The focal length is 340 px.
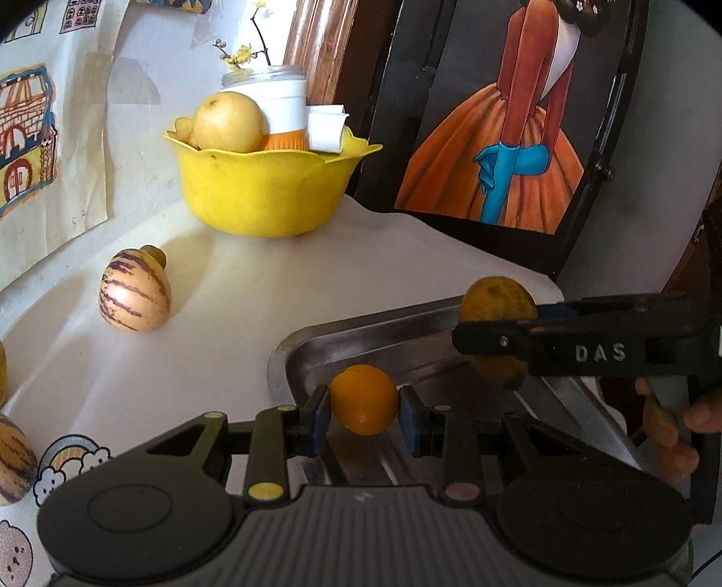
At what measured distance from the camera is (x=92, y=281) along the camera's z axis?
0.207 metres

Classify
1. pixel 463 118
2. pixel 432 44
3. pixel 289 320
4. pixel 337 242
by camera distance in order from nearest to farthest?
pixel 289 320
pixel 337 242
pixel 432 44
pixel 463 118

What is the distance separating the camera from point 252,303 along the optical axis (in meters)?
0.237

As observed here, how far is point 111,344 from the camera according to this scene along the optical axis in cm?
17.3

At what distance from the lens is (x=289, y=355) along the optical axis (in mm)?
193

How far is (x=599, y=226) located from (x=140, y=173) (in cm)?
142.8

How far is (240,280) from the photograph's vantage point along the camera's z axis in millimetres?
254

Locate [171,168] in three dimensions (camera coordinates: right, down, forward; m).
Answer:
(-0.216, -0.163, 0.305)

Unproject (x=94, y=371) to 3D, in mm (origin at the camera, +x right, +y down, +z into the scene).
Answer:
(-165, 36, 154)

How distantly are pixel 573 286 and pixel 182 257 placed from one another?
1.390m

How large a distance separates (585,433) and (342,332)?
18.9cm

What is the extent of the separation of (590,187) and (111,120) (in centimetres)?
118.7

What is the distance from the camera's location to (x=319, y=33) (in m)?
0.294

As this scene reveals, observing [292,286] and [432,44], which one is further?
[432,44]

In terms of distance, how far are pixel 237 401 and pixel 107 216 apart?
233 millimetres

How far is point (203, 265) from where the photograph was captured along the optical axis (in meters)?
0.257

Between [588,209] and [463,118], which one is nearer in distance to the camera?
[463,118]

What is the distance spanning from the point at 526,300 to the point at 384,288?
0.135m

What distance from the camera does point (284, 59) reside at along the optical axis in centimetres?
32.3

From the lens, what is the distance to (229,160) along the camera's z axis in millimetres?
218

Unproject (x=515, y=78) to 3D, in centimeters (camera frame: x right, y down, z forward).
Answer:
(33.9, -52.6, 55.7)

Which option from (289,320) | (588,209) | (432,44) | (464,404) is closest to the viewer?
(464,404)

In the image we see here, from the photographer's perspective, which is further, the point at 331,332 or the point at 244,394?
the point at 331,332
